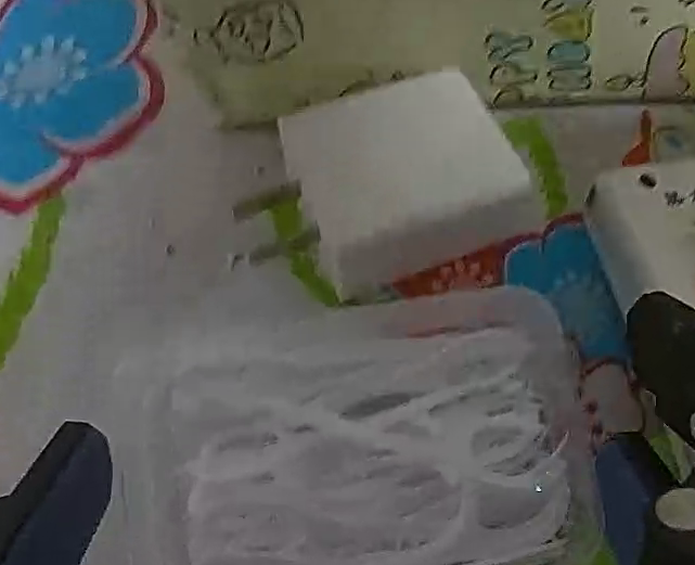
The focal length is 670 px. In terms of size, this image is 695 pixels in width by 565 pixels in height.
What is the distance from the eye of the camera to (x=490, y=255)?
0.157 meters

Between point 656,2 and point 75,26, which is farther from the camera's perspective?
point 75,26

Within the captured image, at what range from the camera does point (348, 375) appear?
0.142 m

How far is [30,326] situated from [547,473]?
0.403 ft

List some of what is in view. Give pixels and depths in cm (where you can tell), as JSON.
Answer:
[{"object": "clear floss box", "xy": [361, 466]}, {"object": "white plug", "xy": [404, 174], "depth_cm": 13.8}]

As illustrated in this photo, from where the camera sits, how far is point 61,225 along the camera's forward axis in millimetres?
162

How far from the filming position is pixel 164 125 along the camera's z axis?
6.84 inches

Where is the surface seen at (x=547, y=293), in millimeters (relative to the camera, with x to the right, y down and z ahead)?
(47, 3, 153)

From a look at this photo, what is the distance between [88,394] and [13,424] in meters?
0.021

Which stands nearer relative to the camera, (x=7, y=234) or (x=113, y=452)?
(x=113, y=452)

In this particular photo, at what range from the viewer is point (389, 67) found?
150 mm

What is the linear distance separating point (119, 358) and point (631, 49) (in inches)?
5.68

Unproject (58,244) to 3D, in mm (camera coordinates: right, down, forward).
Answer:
(-74, -9, 159)

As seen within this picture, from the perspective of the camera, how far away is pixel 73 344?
0.149 meters

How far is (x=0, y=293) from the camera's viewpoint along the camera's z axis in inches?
6.04

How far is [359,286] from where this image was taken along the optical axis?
0.144m

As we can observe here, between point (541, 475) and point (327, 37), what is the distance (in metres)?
0.102

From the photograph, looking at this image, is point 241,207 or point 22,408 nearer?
point 22,408
